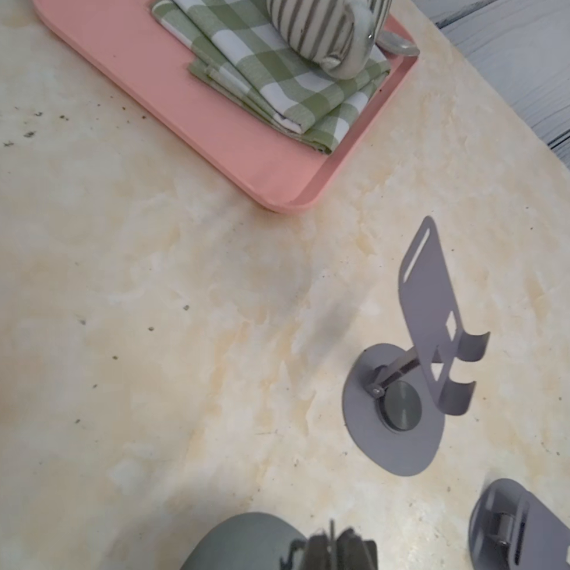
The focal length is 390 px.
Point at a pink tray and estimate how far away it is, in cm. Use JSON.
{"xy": [114, 45], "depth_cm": 25.5}
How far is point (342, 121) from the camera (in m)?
0.322
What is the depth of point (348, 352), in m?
0.270
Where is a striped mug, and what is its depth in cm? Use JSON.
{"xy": [325, 3], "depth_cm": 27.8}
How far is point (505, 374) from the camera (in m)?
0.338
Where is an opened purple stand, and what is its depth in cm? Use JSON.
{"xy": [429, 318], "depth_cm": 19.4}
